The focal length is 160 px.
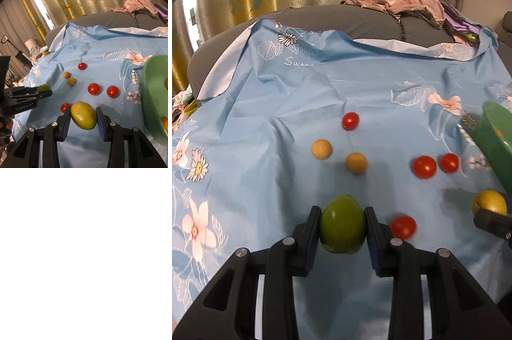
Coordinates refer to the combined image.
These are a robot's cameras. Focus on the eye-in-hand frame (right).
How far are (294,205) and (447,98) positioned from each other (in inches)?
14.43

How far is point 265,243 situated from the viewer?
0.477 feet

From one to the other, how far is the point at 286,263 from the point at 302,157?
0.529ft

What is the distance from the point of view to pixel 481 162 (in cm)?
16.8

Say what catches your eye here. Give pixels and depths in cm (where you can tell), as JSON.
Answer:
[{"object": "blue flowered cloth", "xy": [265, 110], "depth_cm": 25.9}, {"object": "green fruit", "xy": [342, 227], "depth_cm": 9.3}, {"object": "yellow-green fruit", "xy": [489, 202]}, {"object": "grey sofa", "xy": [370, 23]}]

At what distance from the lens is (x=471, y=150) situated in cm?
18.2

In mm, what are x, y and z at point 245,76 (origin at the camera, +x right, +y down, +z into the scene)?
(-263, -255, 321)

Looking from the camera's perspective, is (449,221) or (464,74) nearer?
(449,221)

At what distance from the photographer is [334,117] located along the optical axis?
23.4 cm

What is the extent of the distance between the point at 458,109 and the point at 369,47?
346 millimetres

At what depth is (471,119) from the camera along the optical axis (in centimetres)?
26.0

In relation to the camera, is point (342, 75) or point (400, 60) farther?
point (400, 60)

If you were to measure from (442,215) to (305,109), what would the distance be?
0.782ft

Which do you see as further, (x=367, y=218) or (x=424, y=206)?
(x=424, y=206)

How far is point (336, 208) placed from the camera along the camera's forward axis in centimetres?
10.0

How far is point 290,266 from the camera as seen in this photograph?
0.209ft

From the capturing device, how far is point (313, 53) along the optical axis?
1.196ft

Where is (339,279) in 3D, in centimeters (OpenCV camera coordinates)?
(-0.3, 10.8, 13.0)
